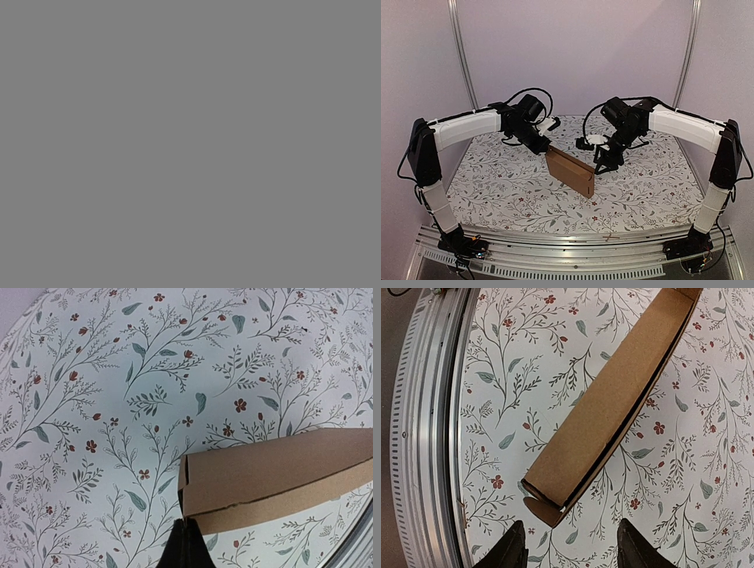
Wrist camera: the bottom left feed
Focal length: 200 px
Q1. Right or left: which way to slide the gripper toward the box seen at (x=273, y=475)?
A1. Right

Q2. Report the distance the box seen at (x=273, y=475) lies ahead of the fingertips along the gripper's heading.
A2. 27 millimeters

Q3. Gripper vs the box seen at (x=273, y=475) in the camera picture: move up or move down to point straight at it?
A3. Up

